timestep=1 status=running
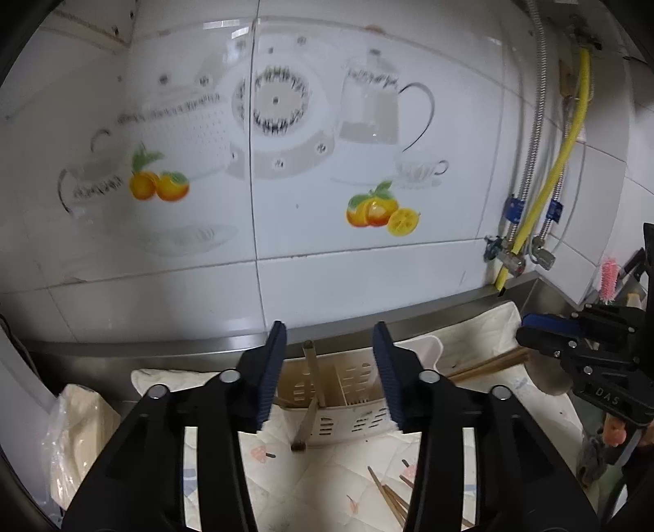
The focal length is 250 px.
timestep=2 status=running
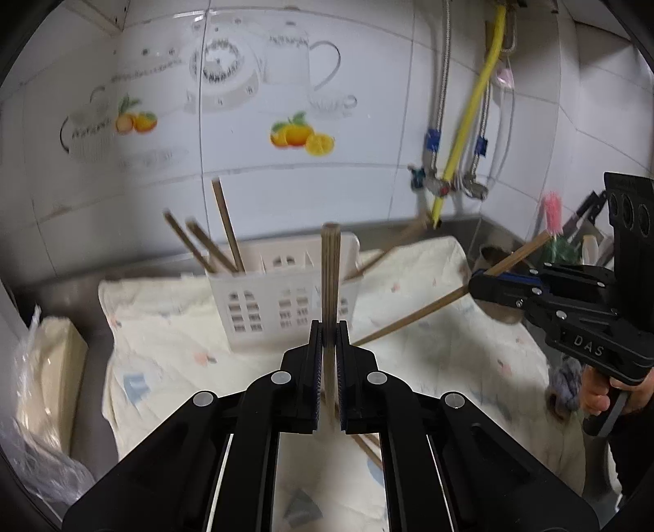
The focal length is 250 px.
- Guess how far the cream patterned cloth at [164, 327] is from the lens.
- about 0.328 m
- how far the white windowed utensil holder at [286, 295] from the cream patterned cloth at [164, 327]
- about 0.224 m
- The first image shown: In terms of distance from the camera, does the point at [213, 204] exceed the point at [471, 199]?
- no
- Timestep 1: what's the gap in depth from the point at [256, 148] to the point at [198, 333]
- about 0.086 m
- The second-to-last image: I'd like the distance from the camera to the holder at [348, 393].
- about 0.307 m
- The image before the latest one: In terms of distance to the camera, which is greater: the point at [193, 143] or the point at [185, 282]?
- the point at [185, 282]
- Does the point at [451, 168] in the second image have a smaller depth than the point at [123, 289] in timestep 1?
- no
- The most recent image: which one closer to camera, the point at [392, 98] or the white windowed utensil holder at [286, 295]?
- the white windowed utensil holder at [286, 295]
